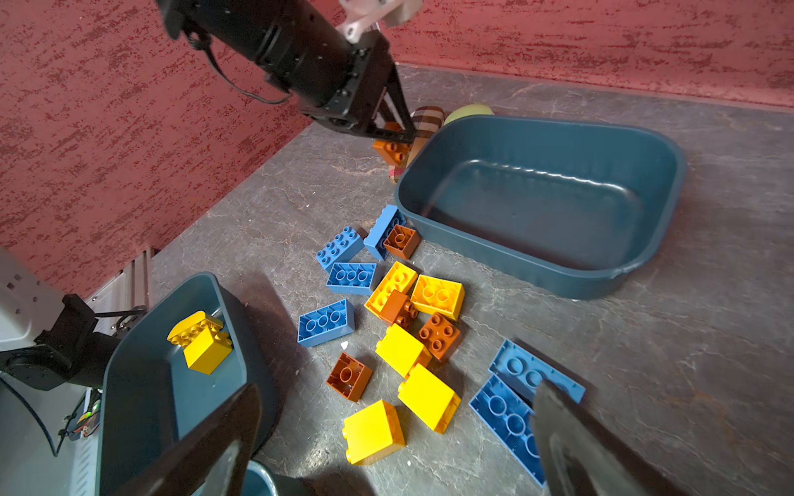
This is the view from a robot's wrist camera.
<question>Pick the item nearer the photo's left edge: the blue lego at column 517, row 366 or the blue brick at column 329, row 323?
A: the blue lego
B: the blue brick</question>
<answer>B</answer>
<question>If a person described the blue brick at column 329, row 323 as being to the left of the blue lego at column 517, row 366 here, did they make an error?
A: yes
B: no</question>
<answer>B</answer>
